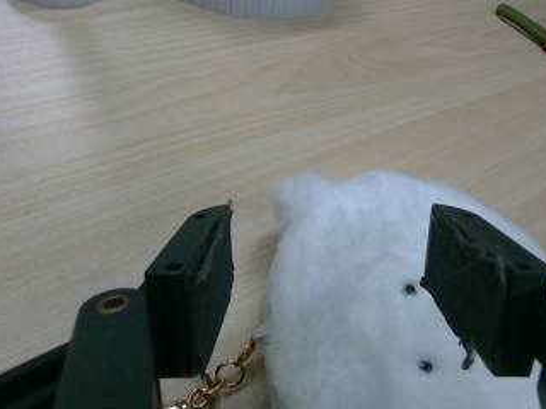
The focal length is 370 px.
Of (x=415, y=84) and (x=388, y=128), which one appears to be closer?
(x=388, y=128)

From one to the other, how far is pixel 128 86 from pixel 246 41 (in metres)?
0.090

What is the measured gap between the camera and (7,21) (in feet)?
0.723

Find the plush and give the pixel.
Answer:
(365, 282)

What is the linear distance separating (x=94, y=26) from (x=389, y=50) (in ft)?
0.681

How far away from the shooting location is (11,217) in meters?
0.151

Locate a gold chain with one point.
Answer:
(224,379)

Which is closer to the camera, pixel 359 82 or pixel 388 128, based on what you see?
pixel 388 128

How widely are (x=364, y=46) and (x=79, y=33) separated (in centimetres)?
19.4

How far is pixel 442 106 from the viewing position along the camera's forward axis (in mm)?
254

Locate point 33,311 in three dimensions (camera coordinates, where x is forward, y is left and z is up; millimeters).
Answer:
(132, 82, -37)

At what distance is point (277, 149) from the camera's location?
19.9cm

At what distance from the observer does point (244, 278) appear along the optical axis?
15.2cm

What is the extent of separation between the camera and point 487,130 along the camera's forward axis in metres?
0.246

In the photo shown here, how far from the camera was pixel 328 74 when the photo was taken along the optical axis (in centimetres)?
24.9

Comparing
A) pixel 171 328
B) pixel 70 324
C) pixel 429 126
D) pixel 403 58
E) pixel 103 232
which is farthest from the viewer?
pixel 403 58

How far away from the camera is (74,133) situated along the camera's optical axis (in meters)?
0.181

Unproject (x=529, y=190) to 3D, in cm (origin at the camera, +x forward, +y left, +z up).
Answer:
(21.7, -15.9, 0.9)

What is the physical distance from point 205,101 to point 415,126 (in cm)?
13.2
